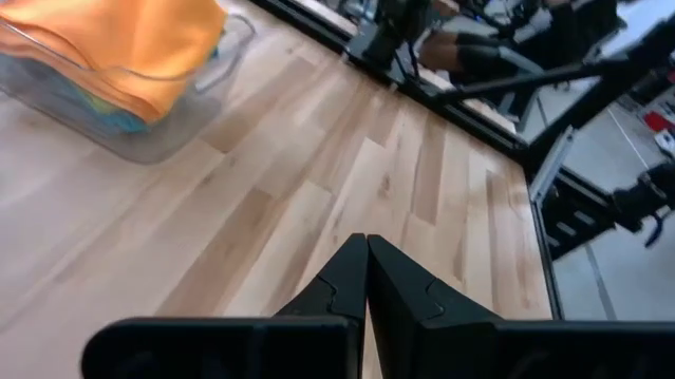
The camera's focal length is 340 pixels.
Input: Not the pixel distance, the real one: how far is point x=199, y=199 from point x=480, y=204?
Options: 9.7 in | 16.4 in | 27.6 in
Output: 16.4 in
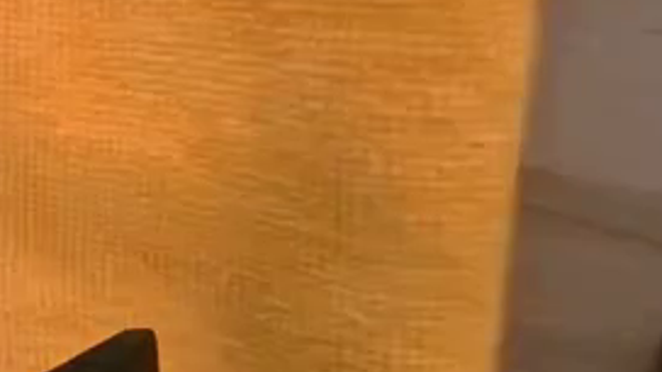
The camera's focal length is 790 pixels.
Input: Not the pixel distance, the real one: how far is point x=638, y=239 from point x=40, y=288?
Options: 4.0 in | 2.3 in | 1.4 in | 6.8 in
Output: 4.0 in
